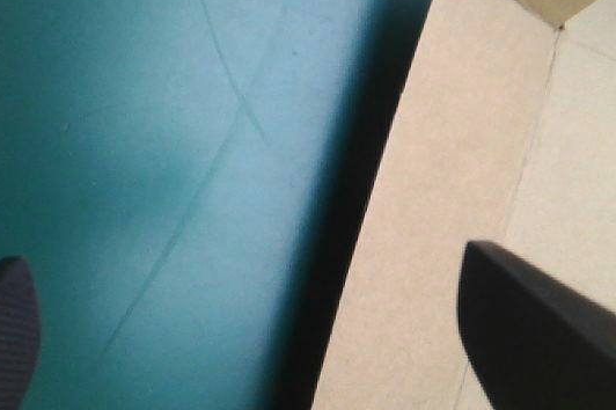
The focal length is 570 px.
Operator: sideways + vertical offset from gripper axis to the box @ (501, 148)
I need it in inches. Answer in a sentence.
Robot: In the tool frame, pointing the fingers straight at the box @ (501, 148) calls for a shift of 5.5 in right and 1.6 in down.
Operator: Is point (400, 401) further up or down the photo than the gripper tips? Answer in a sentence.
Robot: In the photo, point (400, 401) appears further down.
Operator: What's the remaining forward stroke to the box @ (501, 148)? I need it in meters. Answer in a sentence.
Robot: The approach depth from the fingertips to the box @ (501, 148) is about 0.186 m.
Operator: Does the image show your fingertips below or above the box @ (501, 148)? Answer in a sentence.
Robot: The fingertips appear below the box @ (501, 148) in the image.
